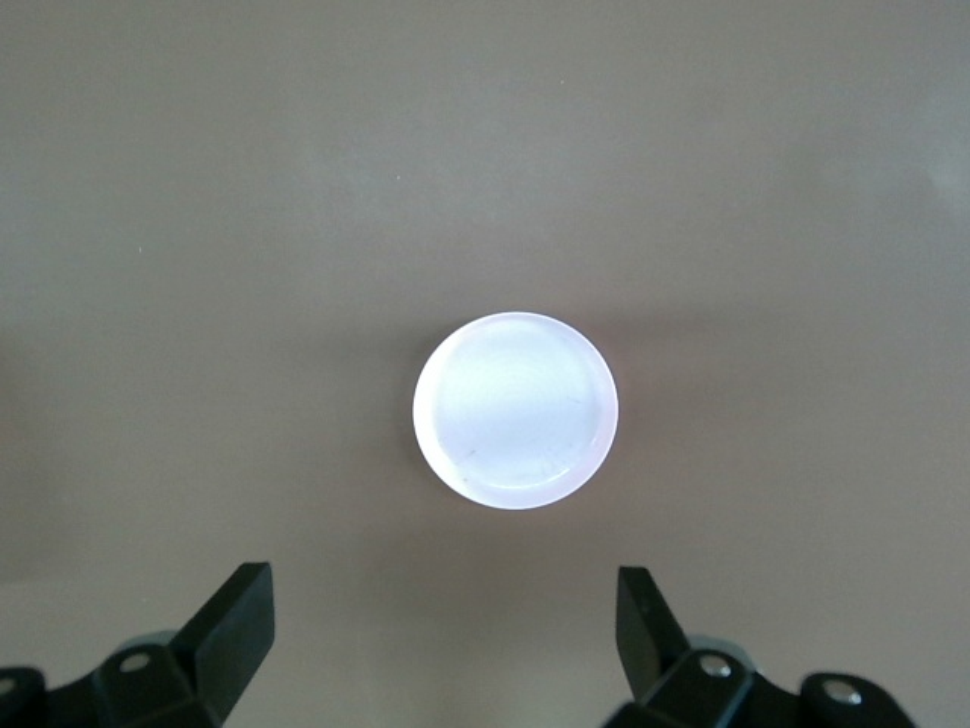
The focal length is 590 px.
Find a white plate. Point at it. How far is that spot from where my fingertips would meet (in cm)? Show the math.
Where the fingertips would meet: at (450, 580), depth ≈ 16.4 cm
White plate: at (517, 410), depth ≈ 54.6 cm
Ahead = object depth − fingertip depth = 54.6 − 16.4 = 38.2 cm
Right of the fingertips ≈ 3.8 cm
Down from the fingertips ≈ -1.9 cm
Distance = √(ahead² + right² + down²) = √(38.2² + 3.8² + (-1.9)²) = 38.4 cm
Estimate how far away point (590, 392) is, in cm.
53.9
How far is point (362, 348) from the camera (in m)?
0.54
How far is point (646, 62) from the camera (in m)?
0.49
